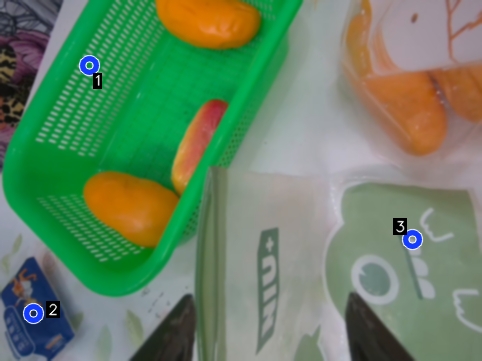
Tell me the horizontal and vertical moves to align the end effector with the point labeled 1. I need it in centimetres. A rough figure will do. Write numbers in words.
twenty-four centimetres left; six centimetres up
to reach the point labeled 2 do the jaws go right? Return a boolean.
false
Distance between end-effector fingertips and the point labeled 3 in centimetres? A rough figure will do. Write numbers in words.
nineteen centimetres
